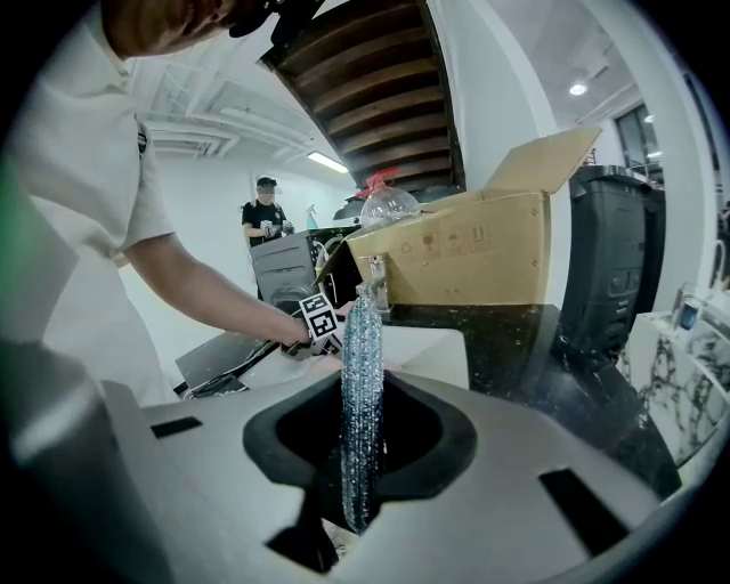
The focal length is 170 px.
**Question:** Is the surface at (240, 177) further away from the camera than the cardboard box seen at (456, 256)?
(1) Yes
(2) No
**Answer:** 1

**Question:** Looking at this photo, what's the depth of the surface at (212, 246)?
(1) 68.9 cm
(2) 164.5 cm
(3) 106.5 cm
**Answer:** 2

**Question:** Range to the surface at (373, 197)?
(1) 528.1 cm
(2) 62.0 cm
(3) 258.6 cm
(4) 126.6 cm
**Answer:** 2

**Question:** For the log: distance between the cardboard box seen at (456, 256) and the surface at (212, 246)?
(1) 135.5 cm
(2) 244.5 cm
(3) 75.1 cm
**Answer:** 2

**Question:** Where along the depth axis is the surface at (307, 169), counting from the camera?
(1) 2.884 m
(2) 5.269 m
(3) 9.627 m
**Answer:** 1

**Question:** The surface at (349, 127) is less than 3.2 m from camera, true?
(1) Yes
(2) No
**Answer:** 1

